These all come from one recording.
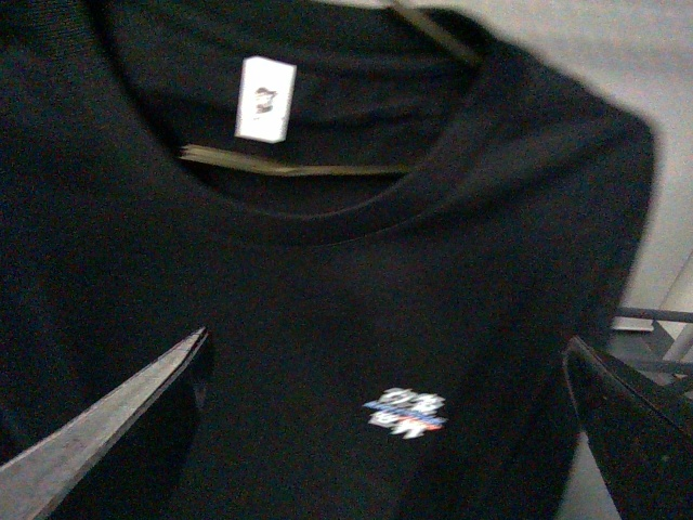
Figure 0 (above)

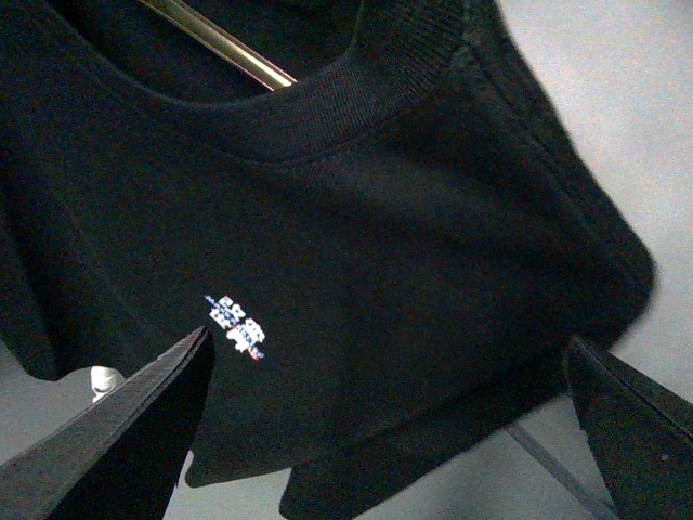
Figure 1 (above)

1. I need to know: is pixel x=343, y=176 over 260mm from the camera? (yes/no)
No.
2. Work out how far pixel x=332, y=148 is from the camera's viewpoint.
115mm.
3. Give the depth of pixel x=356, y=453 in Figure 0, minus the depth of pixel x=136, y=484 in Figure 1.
211mm.
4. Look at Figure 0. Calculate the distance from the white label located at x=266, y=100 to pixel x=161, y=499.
158mm.
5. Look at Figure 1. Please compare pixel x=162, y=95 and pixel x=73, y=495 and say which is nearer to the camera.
Pixel x=73, y=495.
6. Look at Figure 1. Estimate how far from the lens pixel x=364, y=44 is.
96mm.
